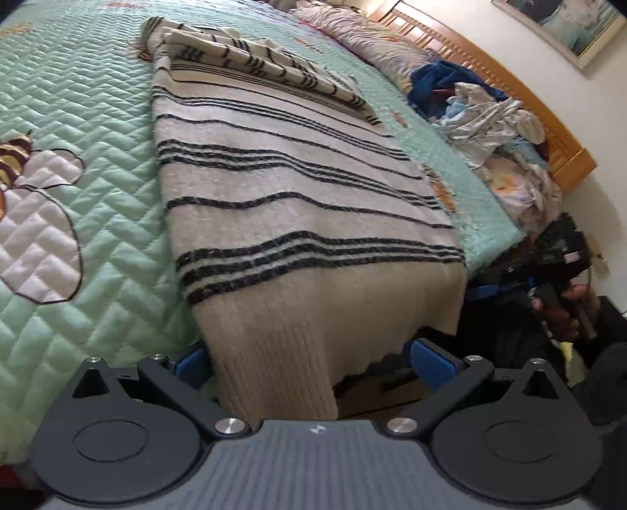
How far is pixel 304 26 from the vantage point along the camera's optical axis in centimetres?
114.2

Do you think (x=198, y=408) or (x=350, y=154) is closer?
(x=198, y=408)

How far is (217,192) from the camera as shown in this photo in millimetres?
168

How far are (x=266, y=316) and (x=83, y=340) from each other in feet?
0.30

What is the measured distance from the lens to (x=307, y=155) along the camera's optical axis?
0.27 m

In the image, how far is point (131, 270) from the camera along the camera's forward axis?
0.13 meters

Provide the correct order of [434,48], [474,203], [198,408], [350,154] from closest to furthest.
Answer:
[198,408]
[350,154]
[474,203]
[434,48]

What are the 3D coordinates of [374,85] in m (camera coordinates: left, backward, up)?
(-0.184, -0.813, 0.605)

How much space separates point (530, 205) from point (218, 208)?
1.05 meters

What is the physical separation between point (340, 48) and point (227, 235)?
1440 mm

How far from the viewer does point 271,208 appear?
184mm

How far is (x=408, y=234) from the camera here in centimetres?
29.1

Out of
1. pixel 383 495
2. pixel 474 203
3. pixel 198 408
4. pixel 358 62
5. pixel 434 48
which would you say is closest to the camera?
pixel 383 495

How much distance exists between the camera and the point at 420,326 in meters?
0.28

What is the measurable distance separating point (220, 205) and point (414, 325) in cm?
20.0

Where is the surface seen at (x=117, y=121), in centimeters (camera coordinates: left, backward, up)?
(16.5, -17.6, 12.2)

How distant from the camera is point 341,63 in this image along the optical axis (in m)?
0.81

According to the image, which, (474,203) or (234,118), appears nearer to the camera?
(234,118)

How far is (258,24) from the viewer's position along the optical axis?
66.4 centimetres

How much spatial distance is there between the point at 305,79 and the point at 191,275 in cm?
39.1

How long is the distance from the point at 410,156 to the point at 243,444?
1.810 feet

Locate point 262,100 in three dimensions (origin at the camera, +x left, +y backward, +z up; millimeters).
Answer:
(62, -286, 191)

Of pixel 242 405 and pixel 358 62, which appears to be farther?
pixel 358 62
